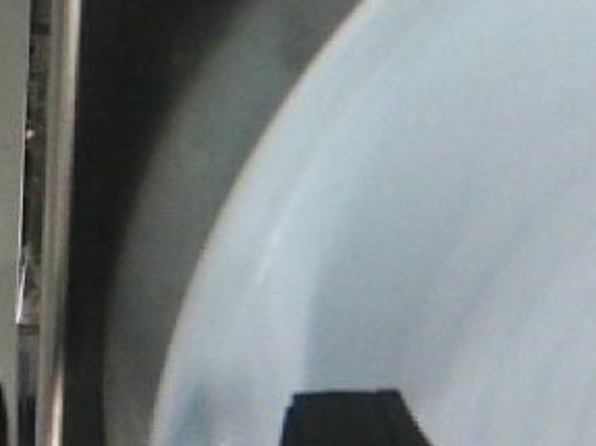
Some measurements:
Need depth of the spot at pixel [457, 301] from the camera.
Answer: I'd say 140 millimetres.
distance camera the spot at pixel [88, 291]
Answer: The camera is 127 millimetres from the spot at pixel [88, 291].
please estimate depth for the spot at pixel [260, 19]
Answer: Depth: 124 millimetres.
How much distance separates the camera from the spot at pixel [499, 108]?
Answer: I'd estimate 135 millimetres.
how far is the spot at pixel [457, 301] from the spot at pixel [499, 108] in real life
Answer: Looks like 26 millimetres.
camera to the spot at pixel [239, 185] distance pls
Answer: The depth is 128 millimetres.
